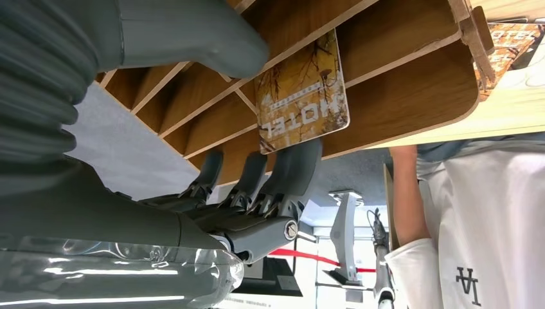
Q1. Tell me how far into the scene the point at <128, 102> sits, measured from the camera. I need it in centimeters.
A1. ~20.3 centimeters.

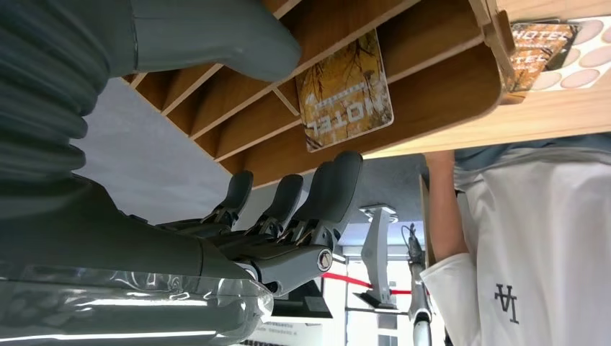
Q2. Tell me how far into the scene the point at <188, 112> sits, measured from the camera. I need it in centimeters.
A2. ~24.0 centimeters.

